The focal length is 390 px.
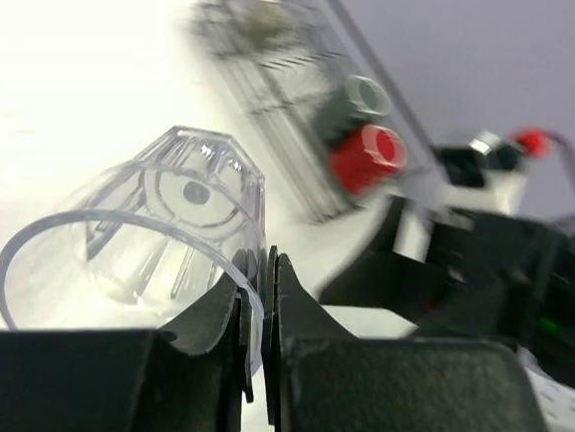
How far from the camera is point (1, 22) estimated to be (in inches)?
17.55

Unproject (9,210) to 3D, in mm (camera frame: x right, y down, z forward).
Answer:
(-279, -6, 382)

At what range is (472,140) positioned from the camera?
29.9 cm

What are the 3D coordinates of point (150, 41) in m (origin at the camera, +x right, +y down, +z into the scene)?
(-0.197, -0.252, 0.554)

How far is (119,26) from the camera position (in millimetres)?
533

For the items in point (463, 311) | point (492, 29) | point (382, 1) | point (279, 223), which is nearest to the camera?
point (463, 311)

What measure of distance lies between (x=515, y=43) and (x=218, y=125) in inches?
18.29

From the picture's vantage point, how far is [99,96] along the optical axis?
1.571 feet

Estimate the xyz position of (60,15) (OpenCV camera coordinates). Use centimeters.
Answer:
(-29.3, -25.8, 49.0)

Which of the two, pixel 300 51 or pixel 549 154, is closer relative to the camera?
pixel 549 154

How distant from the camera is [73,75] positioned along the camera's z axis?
1.544 feet

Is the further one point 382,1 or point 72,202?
point 382,1

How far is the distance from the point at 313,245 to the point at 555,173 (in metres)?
0.399

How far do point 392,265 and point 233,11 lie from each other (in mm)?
524

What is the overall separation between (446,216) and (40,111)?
1.455 ft

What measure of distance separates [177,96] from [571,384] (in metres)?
0.544

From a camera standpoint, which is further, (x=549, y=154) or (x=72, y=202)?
(x=549, y=154)

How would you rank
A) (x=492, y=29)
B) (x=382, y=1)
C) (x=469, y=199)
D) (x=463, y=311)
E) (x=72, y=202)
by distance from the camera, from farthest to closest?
(x=382, y=1), (x=492, y=29), (x=72, y=202), (x=469, y=199), (x=463, y=311)

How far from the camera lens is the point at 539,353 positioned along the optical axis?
1.088 ft

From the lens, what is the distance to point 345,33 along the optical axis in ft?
2.521

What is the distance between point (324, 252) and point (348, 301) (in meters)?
0.265

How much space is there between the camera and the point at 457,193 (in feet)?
1.059

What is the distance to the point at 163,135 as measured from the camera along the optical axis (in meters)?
0.510
